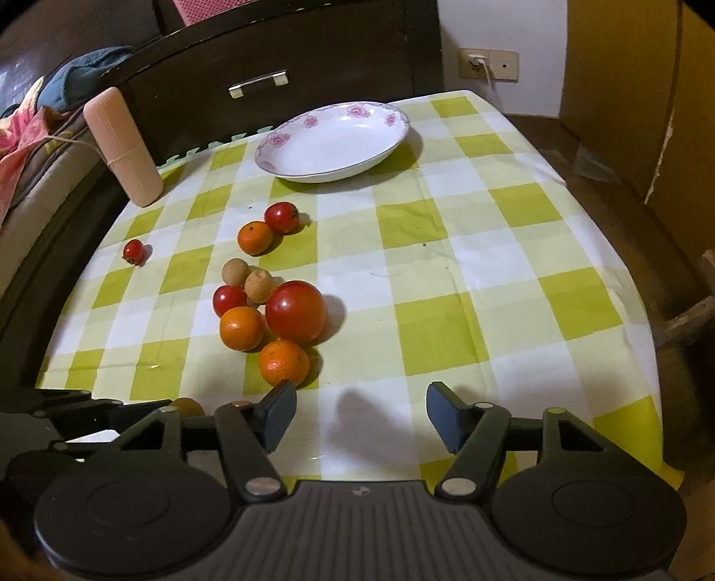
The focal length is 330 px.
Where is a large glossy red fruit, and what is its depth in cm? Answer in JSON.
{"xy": [296, 313], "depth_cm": 20.8}
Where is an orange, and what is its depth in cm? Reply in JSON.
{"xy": [241, 327], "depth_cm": 22.0}
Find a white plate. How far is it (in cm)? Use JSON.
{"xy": [334, 142], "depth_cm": 38.1}
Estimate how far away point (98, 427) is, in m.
0.15
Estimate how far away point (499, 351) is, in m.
0.20
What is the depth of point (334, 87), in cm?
41.6
